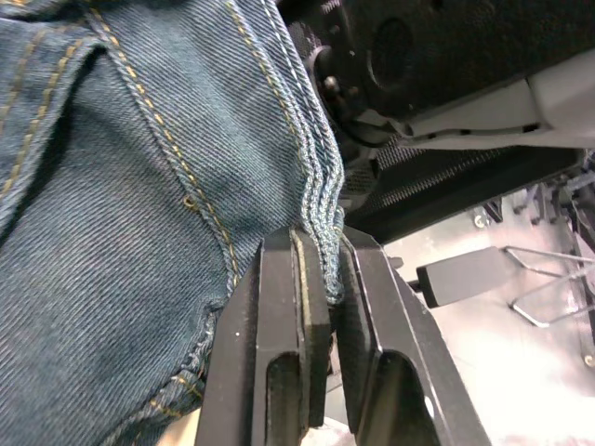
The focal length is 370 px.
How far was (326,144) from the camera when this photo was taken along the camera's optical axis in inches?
3.86

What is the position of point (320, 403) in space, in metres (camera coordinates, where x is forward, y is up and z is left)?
(0.068, -0.034, -0.004)

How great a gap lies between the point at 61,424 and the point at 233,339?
0.049 m

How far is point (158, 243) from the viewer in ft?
0.329

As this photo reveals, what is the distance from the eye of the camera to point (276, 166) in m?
0.102

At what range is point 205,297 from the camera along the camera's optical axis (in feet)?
0.314

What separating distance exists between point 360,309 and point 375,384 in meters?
0.013

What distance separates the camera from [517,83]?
9.9 centimetres

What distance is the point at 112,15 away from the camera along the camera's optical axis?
0.100 meters

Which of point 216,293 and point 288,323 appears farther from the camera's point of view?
point 216,293

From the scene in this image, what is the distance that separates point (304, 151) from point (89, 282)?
64mm

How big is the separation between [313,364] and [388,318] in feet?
0.051

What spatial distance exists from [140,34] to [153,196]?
0.045 meters

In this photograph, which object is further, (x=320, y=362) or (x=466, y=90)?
(x=466, y=90)

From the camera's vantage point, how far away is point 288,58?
101mm

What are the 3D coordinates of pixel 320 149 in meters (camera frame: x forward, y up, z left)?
(0.099, 0.019, -0.006)

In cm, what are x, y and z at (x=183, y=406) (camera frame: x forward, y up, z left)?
(8.2, -4.2, 2.6)

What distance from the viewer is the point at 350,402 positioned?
0.068 meters

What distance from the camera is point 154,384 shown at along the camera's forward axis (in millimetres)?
83

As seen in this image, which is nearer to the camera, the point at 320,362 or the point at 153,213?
the point at 320,362

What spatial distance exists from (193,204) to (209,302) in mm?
28
